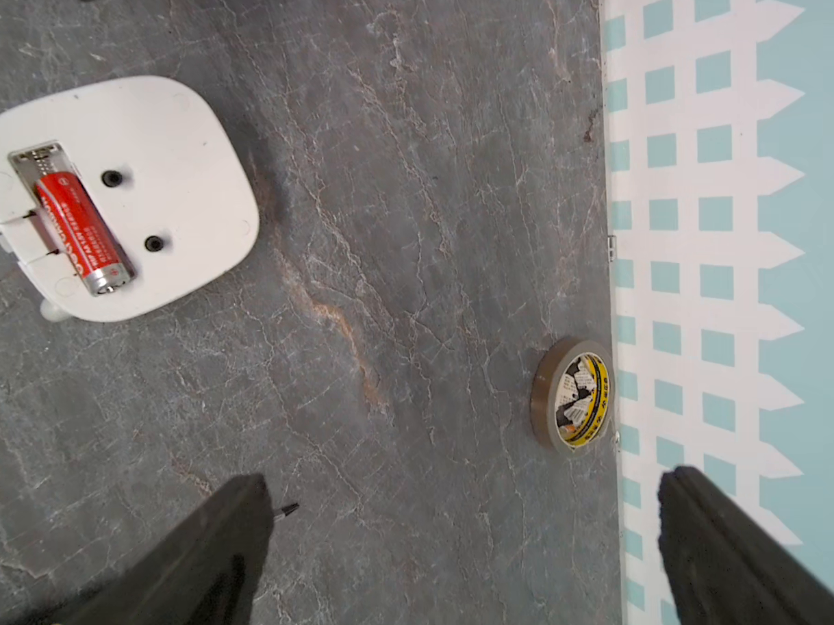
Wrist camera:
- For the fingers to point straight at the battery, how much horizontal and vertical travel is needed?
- Left by 15.9 centimeters, up by 2.4 centimeters.
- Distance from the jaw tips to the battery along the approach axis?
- 10.7 centimeters.
